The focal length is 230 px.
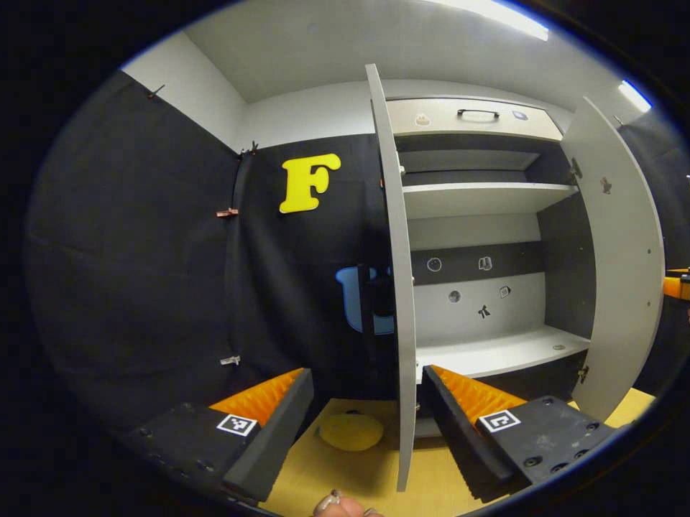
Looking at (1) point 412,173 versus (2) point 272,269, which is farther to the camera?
(2) point 272,269

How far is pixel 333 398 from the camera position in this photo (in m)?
0.825

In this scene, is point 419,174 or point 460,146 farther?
point 419,174

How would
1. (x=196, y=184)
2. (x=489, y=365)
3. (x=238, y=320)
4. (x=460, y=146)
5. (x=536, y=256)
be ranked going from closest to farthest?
(x=489, y=365) → (x=460, y=146) → (x=536, y=256) → (x=196, y=184) → (x=238, y=320)

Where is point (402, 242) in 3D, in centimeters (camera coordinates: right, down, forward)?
(4.5, -1.5, 17.7)

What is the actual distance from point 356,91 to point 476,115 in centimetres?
108.3

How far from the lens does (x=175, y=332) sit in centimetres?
55.3

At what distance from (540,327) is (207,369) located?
1.173 metres

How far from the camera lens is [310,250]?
2.974 ft

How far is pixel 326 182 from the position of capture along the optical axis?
93.5 centimetres

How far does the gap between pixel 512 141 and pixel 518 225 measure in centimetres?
33.1

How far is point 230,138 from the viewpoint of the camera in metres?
1.245

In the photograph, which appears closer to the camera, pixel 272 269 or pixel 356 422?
pixel 356 422

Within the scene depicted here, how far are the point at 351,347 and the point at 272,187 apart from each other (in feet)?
2.782

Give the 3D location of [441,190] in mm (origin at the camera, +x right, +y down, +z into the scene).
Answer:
(209, -171, 453)

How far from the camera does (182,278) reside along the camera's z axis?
63.9 cm

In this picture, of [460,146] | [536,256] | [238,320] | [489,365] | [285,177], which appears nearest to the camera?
[489,365]

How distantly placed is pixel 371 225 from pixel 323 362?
66.2 cm

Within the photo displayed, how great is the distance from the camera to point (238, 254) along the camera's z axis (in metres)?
0.907

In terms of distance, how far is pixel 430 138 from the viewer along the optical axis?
1.522 feet

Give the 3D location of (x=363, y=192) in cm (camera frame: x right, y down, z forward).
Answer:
(7.3, -31.5, 92.0)

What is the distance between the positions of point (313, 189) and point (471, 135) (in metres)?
0.673

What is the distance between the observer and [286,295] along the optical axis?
88.4 cm
